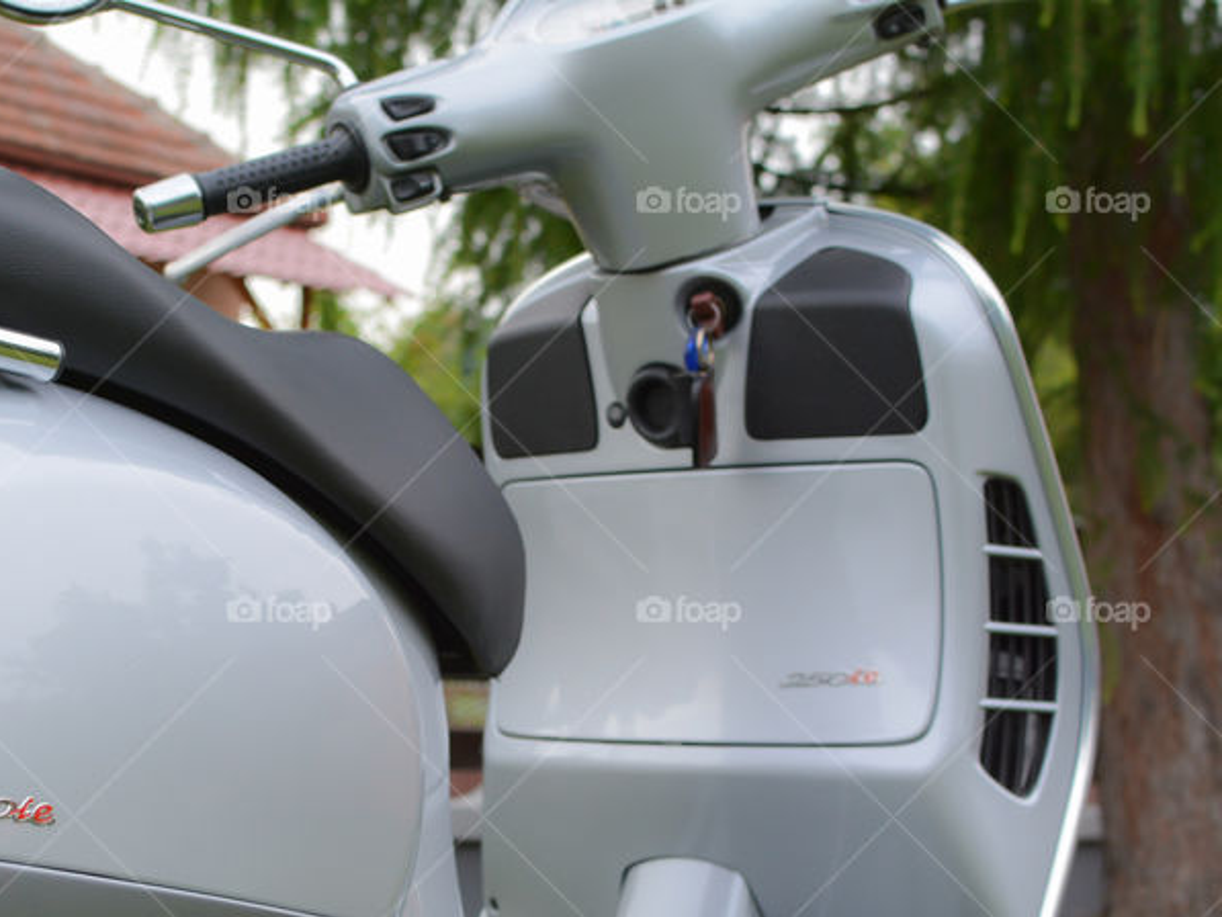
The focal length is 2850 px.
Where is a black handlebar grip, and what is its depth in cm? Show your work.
Location: (283, 175)
Opposite edges: (201, 195), (367, 152)
Size in pixels = sqrt((367 - 201)**2 + (195 - 152)**2) = 171 px
Actual size ~ 9.5 cm
Depth = focal length * actual size / size in pixels = 2850 * 9.5 / 171 = 158.3 cm
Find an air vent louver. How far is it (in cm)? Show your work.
Location: (1018, 641)
Opposite edges: (1010, 482), (1022, 793)
Size in pixels = sqrt((1022 - 1010)**2 + (793 - 482)**2) = 311 px
Actual size ~ 19.8 cm
Depth = focal length * actual size / size in pixels = 2850 * 19.8 / 311 = 181.4 cm
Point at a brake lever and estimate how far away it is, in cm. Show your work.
Location: (252, 230)
Opposite edges: (164, 275), (344, 187)
Size in pixels = sqrt((344 - 164)**2 + (275 - 187)**2) = 200 px
Actual size ~ 11.6 cm
Depth = focal length * actual size / size in pixels = 2850 * 11.6 / 200 = 165.3 cm
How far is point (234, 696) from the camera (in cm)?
128.2
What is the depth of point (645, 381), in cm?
186.2
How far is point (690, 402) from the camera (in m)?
1.842
